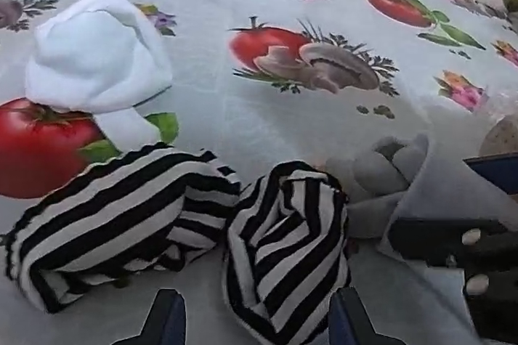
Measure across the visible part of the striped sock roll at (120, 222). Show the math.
True size ≈ 3.8 cm
Opposite edges: (100, 163), (137, 271)
Size in pixels = √((137 - 100)² + (271 - 163)²) = 114 px
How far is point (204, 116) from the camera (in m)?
0.22
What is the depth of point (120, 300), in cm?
15.3
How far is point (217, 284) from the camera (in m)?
0.17
